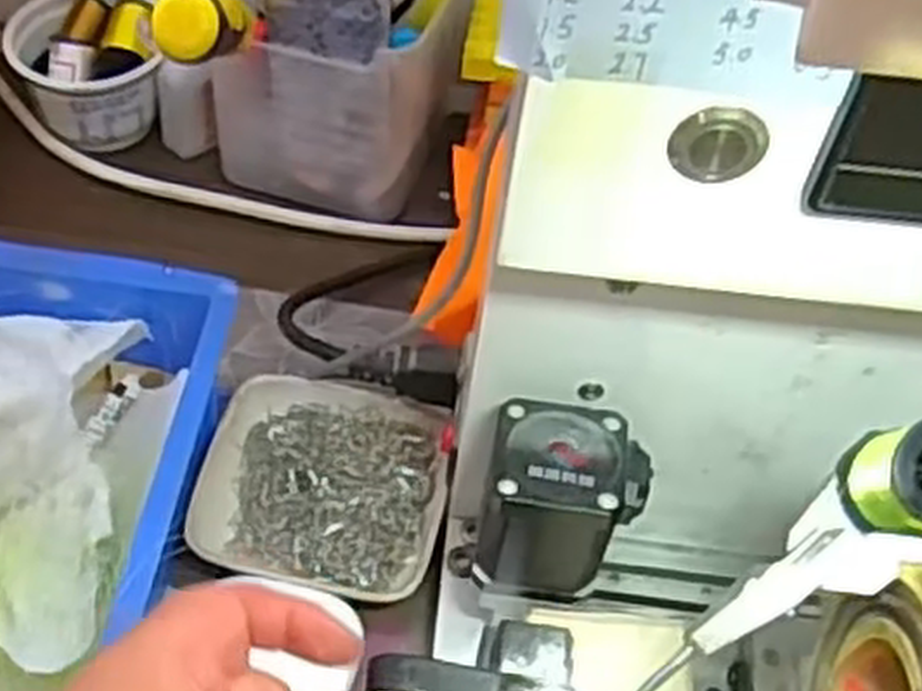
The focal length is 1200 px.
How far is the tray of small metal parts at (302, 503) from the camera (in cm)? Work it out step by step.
Opposite edges: (202, 459), (444, 516)
True size ~ 10.1 cm
Apparent size = sqrt((444 - 202)**2 + (516 - 459)**2) = 249 px
Distance from the camera = focal length * true size / apparent size = 1200 * 10.1 / 249 = 48.7 cm
